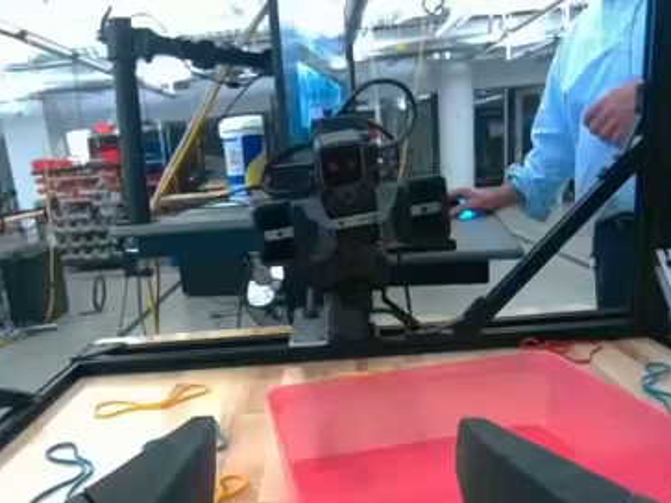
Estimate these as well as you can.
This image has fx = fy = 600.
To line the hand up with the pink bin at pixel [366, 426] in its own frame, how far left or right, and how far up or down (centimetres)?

5.0 cm to the right, then 15.9 cm down

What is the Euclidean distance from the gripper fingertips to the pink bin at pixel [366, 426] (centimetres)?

34.5 cm

